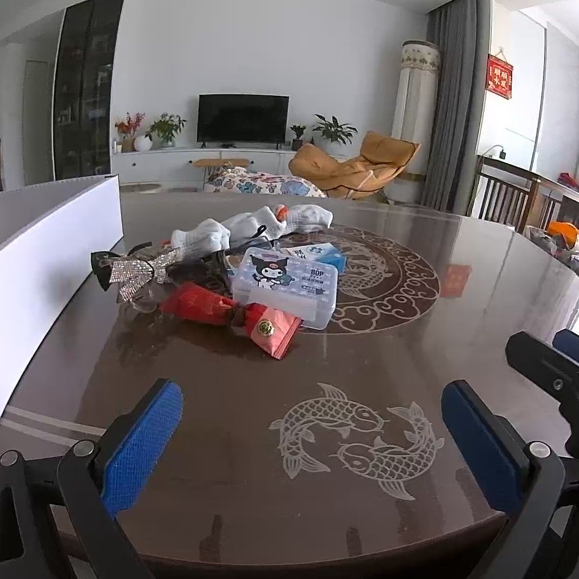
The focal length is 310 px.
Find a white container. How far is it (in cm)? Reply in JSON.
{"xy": [301, 287], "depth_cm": 27.5}
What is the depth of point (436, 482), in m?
0.16
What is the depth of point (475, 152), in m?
2.18
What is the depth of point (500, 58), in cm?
169.6
